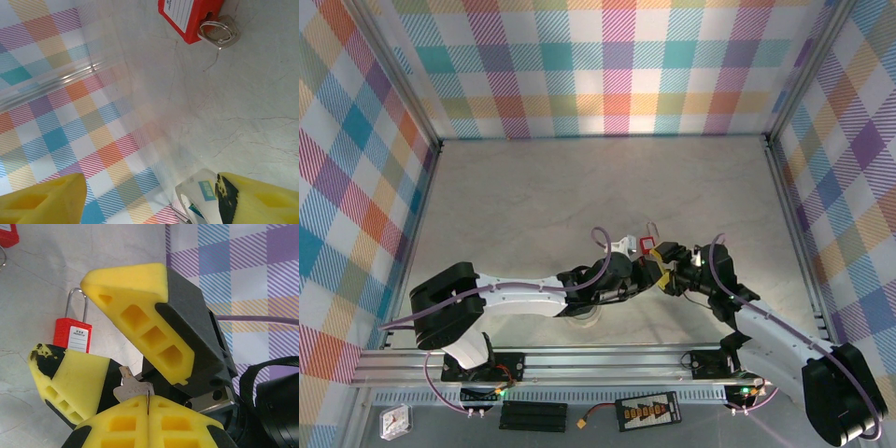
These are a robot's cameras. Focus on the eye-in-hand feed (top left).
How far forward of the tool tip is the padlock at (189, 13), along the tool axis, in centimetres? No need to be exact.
About 7cm, forward only.
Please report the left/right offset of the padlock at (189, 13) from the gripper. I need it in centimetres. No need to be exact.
Should be 3cm to the right.
